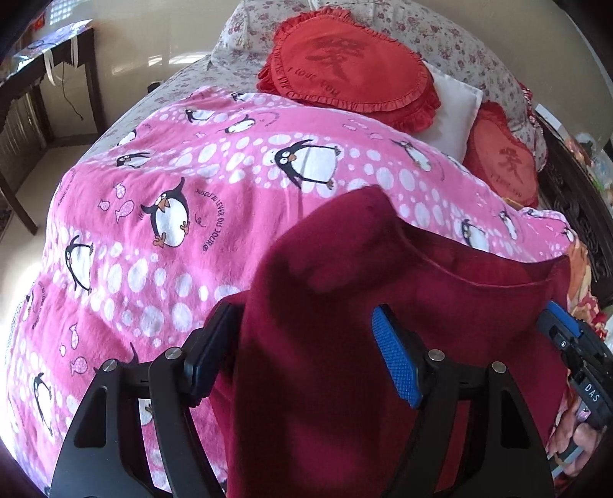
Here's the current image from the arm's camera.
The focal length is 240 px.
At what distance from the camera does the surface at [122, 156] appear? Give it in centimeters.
Approx. 19.7 centimeters
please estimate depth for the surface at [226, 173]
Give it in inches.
Approx. 7.1 inches
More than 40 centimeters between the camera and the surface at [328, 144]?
No
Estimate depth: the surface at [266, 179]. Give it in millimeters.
Approx. 173 millimeters
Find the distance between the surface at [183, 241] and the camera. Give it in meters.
Approx. 0.149 meters
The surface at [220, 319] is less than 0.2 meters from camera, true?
Yes
